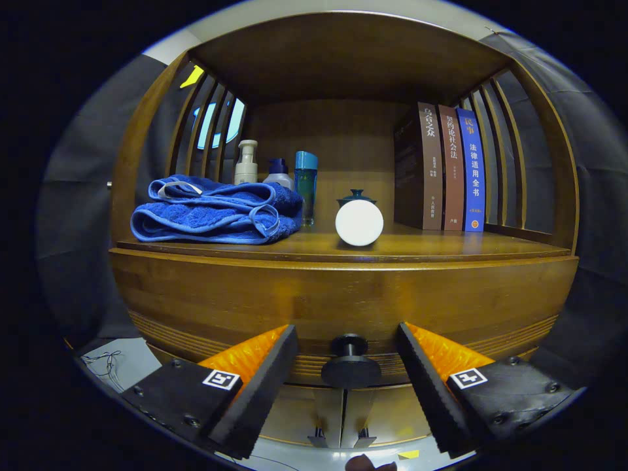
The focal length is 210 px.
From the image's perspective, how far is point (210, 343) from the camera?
0.15 metres

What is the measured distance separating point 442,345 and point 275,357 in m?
0.09

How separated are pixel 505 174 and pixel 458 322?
12.01 inches

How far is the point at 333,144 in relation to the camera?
46.7 centimetres

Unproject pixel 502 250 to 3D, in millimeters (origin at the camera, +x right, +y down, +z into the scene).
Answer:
(167, 13, 137)

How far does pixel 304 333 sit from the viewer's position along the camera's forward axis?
0.14m

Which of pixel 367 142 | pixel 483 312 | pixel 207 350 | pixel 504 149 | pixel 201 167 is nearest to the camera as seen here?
pixel 483 312

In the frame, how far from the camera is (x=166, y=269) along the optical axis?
147mm

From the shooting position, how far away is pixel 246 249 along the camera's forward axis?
0.524 ft

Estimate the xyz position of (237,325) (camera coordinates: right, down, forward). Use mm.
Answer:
(-61, 76, 142)

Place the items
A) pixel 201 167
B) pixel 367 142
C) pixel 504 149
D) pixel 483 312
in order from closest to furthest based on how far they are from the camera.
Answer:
pixel 483 312
pixel 504 149
pixel 201 167
pixel 367 142

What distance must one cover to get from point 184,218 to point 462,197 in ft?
1.28

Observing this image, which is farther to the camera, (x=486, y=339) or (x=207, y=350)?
(x=207, y=350)

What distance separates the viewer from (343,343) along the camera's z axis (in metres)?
0.13

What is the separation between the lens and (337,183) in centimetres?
48.0

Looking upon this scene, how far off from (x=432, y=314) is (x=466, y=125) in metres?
0.38

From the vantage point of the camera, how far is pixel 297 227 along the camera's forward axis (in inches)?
11.15

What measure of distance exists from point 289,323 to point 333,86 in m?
0.54

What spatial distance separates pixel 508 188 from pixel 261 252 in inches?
15.04

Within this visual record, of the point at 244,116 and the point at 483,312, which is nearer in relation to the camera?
the point at 483,312

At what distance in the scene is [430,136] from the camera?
0.936 feet

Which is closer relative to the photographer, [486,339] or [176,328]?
[486,339]

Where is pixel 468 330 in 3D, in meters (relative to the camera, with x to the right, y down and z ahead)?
(0.117, 0.086, 0.119)
